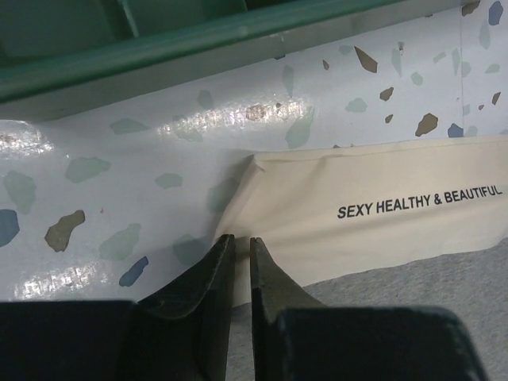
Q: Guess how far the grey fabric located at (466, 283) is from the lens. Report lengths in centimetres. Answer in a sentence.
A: The range from the camera to the grey fabric located at (466, 283) is 21.4 cm.
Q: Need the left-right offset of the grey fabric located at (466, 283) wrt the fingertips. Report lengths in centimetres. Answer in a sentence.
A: The side offset from the fingertips to the grey fabric located at (466, 283) works out to 15.3 cm right.
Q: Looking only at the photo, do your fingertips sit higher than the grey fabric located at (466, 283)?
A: Yes.
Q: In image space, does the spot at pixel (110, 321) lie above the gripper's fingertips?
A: No.
